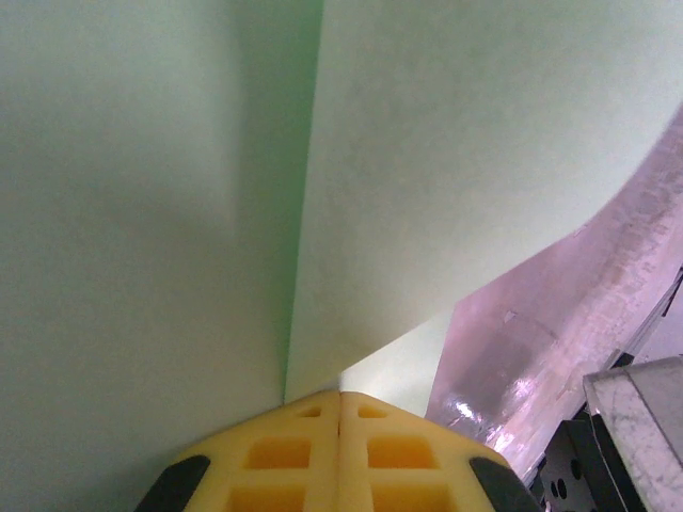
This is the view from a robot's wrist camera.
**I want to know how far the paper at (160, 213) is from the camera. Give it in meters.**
The paper at (160, 213) sits about 0.051 m away.

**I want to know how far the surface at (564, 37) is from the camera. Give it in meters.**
The surface at (564, 37) sits about 0.076 m away.

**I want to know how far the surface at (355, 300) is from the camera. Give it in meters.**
The surface at (355, 300) sits about 0.075 m away.

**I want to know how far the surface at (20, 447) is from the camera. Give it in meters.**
The surface at (20, 447) sits about 0.051 m away.

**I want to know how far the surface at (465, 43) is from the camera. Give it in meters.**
The surface at (465, 43) sits about 0.066 m away.

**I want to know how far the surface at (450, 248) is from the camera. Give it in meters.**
The surface at (450, 248) sits about 0.081 m away.

